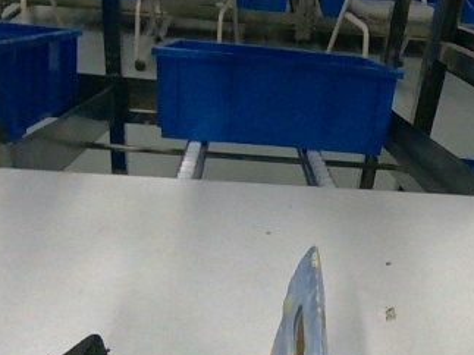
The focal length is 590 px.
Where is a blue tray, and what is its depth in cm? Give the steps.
Pixel: (225, 93)
Opposite edges: (158, 87), (391, 108)
Apparent span = sqrt((391 - 158)^2 + (108 - 87)^2) = 234 px
True span: about 43.7 cm
Distance from the camera = focal length * true span / apparent span = 590 * 43.7 / 234 = 110.2 cm
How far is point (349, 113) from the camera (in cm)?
113.0
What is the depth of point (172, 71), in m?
1.080
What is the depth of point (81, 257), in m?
0.578
